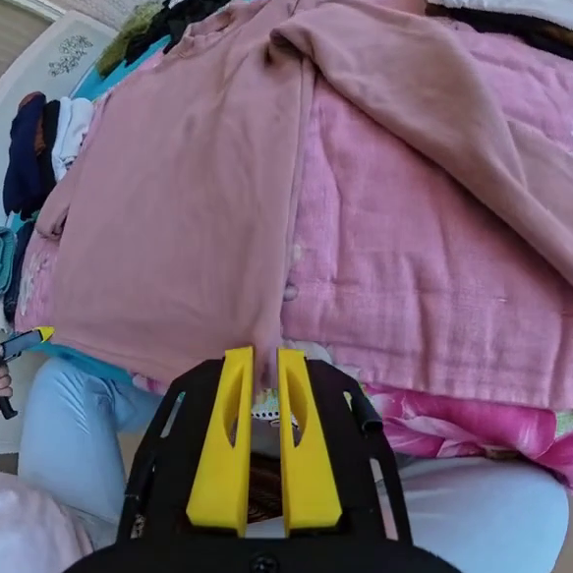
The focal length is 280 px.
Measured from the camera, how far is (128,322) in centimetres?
23.9

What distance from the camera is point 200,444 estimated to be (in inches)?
2.59

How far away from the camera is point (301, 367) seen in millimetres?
102

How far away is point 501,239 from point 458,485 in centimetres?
15.3

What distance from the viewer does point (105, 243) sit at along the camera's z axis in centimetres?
29.2

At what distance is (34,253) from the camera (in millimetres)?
476

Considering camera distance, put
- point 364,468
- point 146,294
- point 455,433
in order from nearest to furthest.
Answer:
point 364,468 → point 455,433 → point 146,294

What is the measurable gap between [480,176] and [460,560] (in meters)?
0.207

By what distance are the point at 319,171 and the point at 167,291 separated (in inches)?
5.97

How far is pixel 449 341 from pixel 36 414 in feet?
1.748

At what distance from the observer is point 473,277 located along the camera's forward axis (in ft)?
0.441

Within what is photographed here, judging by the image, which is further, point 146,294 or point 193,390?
point 146,294

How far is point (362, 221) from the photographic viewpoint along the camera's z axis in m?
0.172

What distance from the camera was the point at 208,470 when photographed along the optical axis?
0.192 ft

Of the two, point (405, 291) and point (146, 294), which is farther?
point (146, 294)

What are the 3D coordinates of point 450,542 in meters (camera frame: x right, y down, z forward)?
(0.099, 0.134, 0.094)

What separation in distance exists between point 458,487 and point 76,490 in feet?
1.356

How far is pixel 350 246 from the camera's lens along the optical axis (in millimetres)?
171

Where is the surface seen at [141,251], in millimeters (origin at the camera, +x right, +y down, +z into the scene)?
(-141, -40, 252)

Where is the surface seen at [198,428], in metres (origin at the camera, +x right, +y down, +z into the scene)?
(-0.026, 0.041, 0.071)

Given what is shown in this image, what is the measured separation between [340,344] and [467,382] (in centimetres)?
7.8

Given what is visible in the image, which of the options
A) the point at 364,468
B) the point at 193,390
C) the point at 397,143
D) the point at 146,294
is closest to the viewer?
the point at 364,468

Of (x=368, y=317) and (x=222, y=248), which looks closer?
(x=368, y=317)
